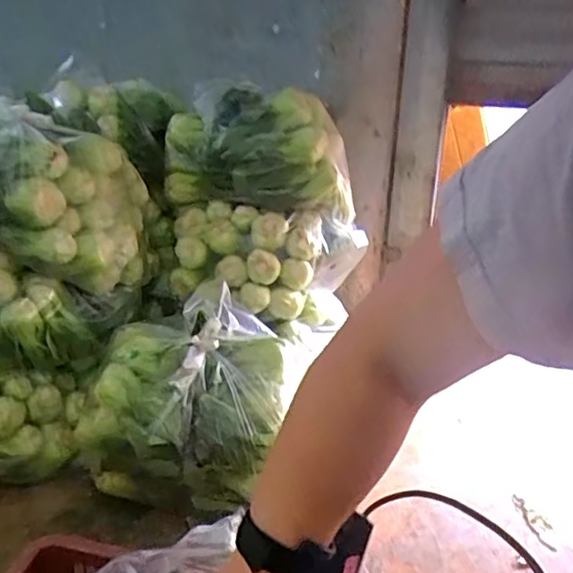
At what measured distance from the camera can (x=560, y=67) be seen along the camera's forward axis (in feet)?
3.74

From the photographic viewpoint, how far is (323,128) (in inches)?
40.63

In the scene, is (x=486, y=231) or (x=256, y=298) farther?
(x=256, y=298)

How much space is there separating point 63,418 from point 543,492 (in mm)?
771

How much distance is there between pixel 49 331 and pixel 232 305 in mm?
290

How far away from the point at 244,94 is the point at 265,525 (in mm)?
837

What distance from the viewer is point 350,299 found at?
54.95 inches

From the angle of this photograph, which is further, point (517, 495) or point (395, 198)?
point (395, 198)

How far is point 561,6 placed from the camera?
108.3cm

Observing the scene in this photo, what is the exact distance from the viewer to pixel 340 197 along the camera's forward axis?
1.07 metres

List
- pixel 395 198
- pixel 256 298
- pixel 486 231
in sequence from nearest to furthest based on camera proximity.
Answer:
1. pixel 486 231
2. pixel 256 298
3. pixel 395 198

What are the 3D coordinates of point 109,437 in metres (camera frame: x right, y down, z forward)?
(-0.255, 0.217, 0.828)

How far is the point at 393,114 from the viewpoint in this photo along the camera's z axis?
1.26 m

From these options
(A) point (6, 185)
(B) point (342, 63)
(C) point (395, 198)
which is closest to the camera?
(A) point (6, 185)

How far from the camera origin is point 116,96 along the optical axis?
1137 millimetres

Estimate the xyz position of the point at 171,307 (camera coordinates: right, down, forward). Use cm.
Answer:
(-24.8, 4.6, 123.7)

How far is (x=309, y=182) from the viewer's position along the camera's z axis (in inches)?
41.48

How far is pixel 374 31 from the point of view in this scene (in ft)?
3.72

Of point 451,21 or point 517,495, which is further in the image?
point 451,21

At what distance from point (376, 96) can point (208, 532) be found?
3.248 ft

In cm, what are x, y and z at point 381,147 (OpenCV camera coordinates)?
(21.3, -31.0, 128.6)

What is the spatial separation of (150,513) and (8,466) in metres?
0.22

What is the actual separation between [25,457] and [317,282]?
57.3 centimetres
